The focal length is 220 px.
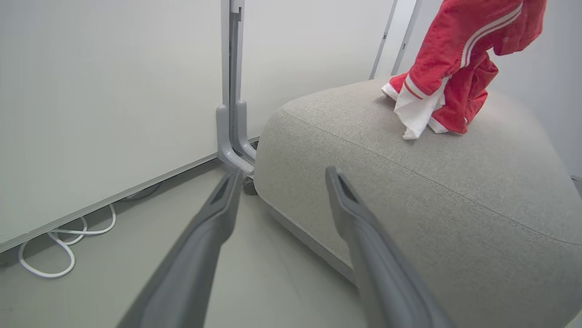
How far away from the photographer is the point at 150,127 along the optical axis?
0.540 meters

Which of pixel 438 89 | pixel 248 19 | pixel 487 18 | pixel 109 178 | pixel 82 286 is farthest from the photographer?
pixel 248 19

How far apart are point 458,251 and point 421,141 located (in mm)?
163

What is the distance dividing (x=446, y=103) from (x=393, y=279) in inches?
15.52

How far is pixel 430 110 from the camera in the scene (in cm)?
34.7

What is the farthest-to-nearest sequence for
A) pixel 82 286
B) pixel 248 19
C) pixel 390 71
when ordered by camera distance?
pixel 390 71 → pixel 248 19 → pixel 82 286

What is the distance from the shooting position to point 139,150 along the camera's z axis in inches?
21.26

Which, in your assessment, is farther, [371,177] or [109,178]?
[109,178]

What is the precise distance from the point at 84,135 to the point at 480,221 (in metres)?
0.689

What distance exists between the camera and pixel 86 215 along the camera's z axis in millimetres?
558

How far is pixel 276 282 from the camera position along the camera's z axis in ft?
1.627

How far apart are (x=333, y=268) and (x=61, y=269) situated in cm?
60.1

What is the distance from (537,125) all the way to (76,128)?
3.420 ft

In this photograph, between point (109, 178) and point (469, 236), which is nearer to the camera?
point (469, 236)

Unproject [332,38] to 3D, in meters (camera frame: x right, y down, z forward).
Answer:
(0.177, -0.506, 0.950)

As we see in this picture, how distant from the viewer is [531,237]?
24.5 cm

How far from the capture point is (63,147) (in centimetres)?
41.6

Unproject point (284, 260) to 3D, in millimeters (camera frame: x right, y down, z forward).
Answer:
(-15, 254, 542)

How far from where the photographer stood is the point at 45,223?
0.440m

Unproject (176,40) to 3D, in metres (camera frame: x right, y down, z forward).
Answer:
(-0.261, -0.266, 0.500)

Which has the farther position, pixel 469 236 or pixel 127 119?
pixel 127 119

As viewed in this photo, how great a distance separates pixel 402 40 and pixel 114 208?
1.555 meters

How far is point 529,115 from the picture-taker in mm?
598
